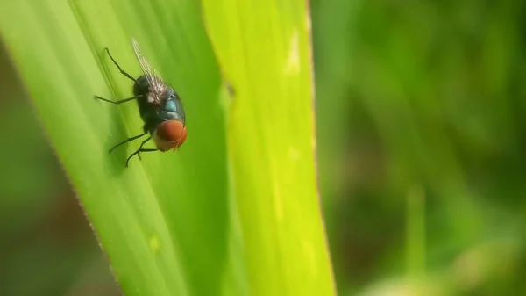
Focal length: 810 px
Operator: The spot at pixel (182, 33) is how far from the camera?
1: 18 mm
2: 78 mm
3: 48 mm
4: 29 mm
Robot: 2
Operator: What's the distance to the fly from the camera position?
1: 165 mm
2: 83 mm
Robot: 2
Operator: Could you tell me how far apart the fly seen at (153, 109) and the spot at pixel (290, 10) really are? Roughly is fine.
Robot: 17 mm.
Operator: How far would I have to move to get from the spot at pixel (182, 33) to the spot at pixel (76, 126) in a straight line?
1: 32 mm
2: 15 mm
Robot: 2
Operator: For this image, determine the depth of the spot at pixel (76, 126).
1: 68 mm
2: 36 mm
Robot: 1
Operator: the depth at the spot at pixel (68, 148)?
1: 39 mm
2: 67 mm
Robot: 2
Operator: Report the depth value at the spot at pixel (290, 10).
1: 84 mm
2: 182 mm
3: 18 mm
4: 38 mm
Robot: 1
